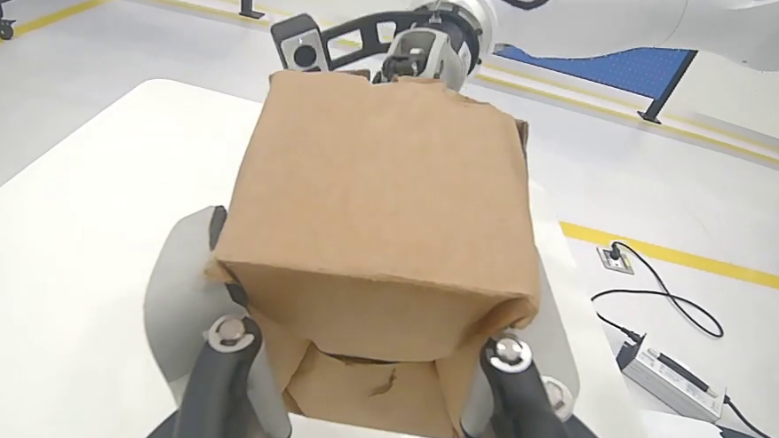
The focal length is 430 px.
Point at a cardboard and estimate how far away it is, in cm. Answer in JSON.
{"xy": [379, 244], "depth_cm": 9.4}
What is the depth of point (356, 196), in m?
0.101
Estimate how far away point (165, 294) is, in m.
0.096
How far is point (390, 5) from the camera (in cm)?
271.5
